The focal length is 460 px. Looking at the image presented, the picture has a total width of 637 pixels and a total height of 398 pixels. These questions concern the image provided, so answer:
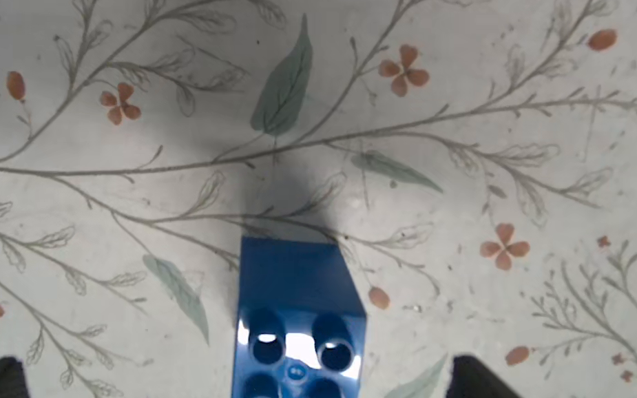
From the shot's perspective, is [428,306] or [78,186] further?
[428,306]

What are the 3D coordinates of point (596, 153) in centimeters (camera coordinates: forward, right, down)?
(16.0, 8.2, -1.5)

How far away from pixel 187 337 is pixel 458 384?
90 mm

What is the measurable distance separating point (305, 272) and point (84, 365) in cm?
8.6

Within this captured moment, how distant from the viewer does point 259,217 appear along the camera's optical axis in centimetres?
15.1

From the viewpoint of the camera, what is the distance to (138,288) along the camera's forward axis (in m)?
0.15

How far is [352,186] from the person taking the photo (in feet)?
0.50

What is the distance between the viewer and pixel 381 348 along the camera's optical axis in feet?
0.56

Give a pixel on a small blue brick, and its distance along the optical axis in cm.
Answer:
(298, 341), 12.2 cm

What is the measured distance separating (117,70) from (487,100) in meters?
0.11

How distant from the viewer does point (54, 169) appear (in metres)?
0.14

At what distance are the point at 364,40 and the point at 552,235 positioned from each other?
0.08 m

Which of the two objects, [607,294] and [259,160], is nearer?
[259,160]

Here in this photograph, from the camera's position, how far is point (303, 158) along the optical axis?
0.15 metres

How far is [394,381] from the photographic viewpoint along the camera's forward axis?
0.17 meters

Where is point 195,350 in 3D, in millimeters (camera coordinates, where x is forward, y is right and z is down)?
(162, -43, 47)

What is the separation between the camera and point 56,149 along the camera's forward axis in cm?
13.4
